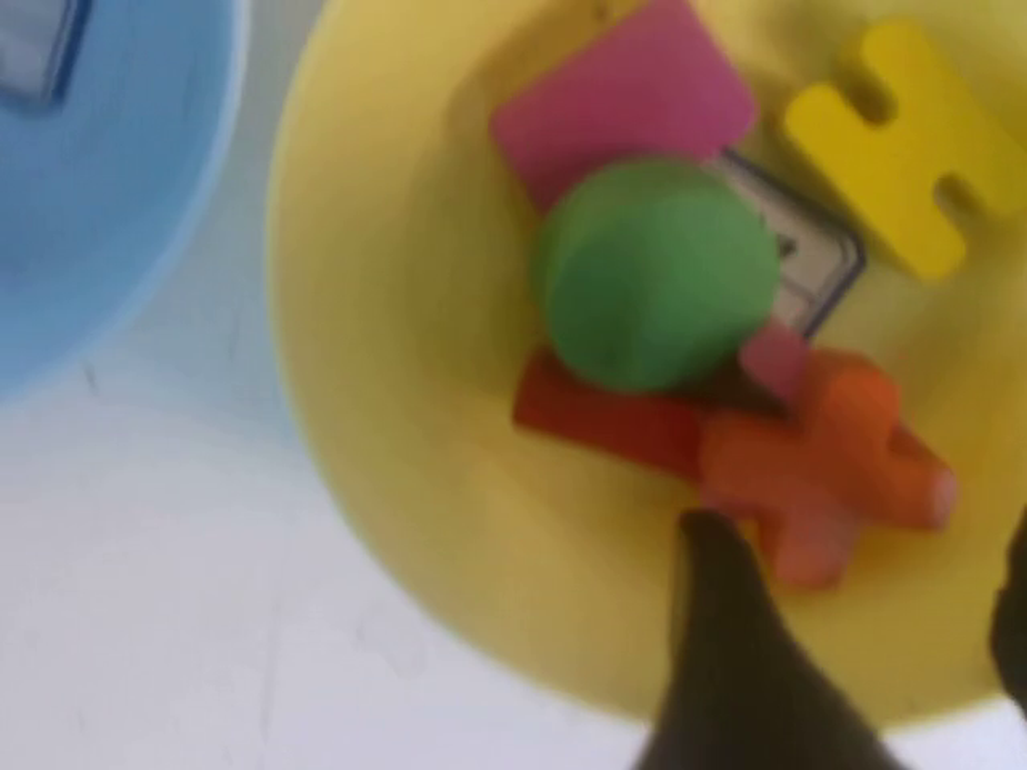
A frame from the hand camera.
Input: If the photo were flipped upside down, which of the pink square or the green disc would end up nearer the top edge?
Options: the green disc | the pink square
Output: the green disc
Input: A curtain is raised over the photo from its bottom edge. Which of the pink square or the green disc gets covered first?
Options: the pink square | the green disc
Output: the green disc
